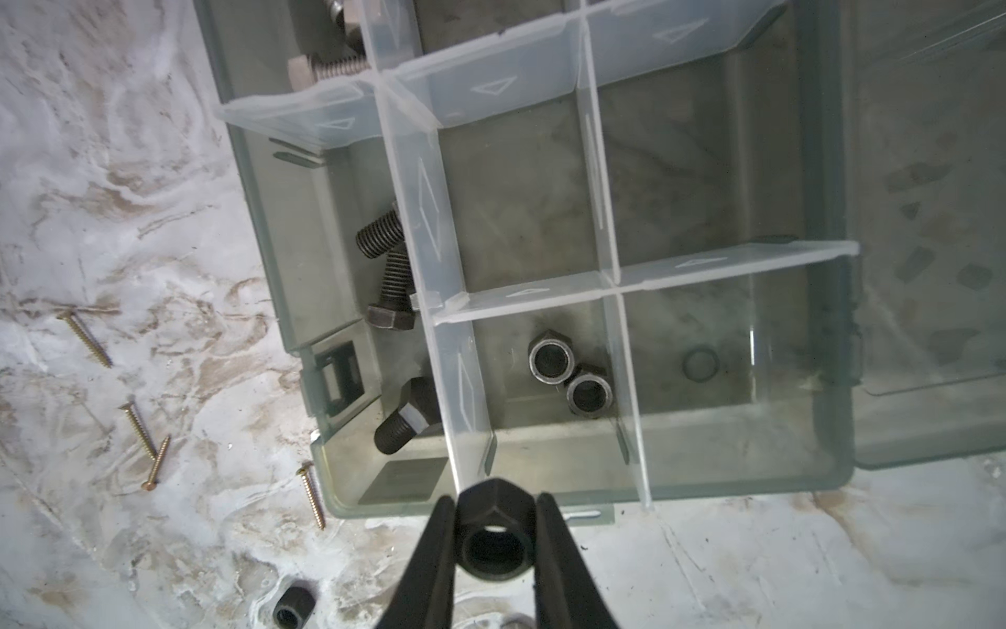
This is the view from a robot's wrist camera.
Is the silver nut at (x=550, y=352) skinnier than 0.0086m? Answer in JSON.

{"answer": false}

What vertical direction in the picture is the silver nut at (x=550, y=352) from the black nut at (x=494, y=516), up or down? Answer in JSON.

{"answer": "up"}

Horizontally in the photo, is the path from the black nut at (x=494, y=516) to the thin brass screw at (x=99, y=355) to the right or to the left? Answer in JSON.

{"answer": "left"}

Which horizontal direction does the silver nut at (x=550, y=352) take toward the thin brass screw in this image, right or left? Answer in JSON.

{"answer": "left"}

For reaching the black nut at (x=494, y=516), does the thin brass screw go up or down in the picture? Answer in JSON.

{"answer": "down"}

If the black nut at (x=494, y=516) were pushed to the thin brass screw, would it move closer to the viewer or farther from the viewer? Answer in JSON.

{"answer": "farther"}

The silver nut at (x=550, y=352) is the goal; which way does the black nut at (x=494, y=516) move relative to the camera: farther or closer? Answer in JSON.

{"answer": "farther"}

